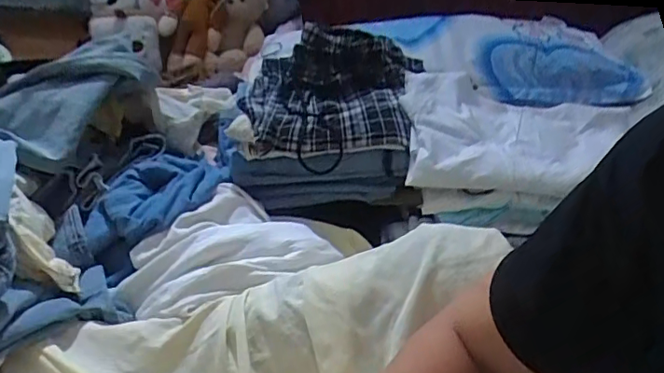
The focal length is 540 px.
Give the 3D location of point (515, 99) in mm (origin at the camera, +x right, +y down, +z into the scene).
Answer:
(359, -171, 1061)

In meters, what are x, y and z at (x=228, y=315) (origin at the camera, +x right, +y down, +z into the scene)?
(-0.106, 0.133, 0.559)

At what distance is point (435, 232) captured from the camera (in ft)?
1.660

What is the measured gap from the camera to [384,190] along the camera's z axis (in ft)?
2.524

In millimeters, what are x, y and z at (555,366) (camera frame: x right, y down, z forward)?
(137, 111, 332)

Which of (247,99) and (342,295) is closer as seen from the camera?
(342,295)

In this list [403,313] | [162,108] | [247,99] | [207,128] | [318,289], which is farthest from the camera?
[207,128]

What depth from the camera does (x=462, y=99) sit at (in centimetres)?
82.3

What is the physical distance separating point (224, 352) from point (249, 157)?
0.285 m

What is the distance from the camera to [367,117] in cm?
76.3

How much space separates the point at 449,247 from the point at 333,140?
29.6 cm

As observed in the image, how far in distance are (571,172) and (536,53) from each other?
48.6 centimetres

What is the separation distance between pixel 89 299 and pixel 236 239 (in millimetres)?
174

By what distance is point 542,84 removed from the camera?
3.537 ft

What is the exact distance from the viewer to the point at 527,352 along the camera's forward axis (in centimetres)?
33.3

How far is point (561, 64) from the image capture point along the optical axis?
1.088 m

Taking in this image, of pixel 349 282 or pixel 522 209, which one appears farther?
pixel 522 209

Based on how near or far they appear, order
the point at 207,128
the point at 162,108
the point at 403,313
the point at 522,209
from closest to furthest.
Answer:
the point at 403,313 → the point at 522,209 → the point at 162,108 → the point at 207,128

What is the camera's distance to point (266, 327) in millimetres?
529

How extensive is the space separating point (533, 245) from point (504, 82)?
0.790 metres

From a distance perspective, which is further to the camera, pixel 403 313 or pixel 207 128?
pixel 207 128

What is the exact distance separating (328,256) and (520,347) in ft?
1.079

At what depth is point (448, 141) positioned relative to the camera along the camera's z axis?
74.1cm
